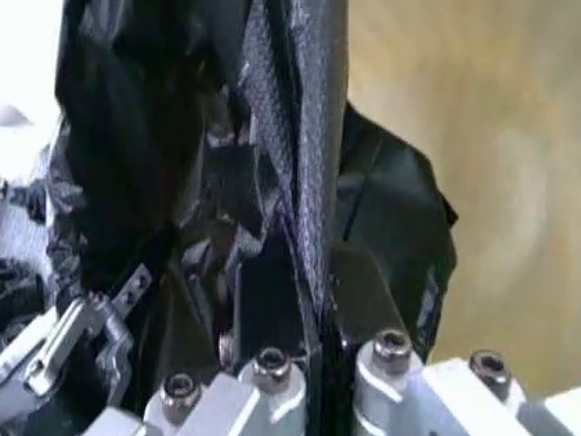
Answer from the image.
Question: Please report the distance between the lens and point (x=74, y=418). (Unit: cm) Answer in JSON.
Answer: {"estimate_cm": 18.4}

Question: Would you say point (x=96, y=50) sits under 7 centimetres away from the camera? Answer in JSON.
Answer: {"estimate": false}

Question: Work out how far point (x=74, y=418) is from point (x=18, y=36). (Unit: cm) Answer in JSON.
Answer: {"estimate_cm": 52.4}

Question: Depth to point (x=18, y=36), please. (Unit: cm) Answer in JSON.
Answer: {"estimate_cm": 56.2}

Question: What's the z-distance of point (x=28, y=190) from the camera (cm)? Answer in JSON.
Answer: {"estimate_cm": 107.7}

